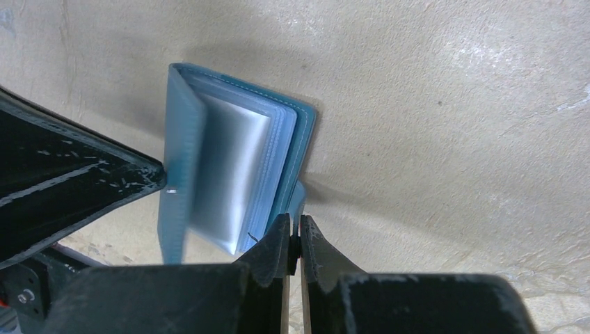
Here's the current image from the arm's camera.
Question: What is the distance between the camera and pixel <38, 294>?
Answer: 11.2 inches

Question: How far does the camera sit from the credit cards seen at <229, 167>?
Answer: 6.8 inches

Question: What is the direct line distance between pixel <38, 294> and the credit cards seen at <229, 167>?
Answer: 10.4 inches

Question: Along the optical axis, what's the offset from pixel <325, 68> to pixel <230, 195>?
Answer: 1.1 inches

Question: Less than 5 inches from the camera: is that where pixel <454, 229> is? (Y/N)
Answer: N

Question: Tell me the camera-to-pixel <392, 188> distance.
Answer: 6.4 inches

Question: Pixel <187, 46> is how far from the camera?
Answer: 6.7 inches

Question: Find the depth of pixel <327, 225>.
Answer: 7.2 inches

